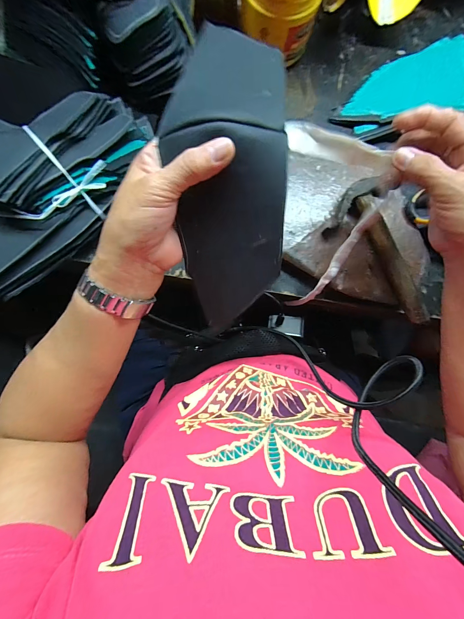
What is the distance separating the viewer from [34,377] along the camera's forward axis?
9.26 inches

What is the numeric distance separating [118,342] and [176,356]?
0.185m

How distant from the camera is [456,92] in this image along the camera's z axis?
0.353m

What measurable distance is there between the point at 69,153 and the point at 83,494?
1.114 feet

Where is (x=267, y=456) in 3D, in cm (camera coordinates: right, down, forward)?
(2.6, 10.7, 20.4)

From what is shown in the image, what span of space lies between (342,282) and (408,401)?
0.424 meters

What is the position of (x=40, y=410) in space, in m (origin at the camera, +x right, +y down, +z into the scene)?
(-0.159, 0.084, 0.232)

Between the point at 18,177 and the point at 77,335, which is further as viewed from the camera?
the point at 18,177

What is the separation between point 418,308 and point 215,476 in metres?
0.293

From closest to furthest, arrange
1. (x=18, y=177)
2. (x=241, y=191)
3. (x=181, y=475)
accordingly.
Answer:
(x=181, y=475) < (x=241, y=191) < (x=18, y=177)

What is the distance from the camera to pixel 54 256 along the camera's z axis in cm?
32.4

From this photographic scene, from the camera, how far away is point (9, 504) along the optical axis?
0.199 metres

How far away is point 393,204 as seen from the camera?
1.202 feet

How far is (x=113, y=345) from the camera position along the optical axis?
247 mm

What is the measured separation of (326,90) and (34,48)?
13.95 inches

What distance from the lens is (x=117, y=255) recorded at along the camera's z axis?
206mm

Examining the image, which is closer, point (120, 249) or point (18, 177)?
point (120, 249)

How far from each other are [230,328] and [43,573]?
0.306 meters

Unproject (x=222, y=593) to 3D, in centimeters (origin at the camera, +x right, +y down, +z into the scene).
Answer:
(-0.4, 13.9, 13.7)

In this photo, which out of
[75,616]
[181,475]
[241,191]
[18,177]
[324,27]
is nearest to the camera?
[75,616]

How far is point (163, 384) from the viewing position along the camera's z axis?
40.4cm

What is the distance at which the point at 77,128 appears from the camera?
11.81 inches

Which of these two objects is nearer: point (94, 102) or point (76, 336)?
point (76, 336)
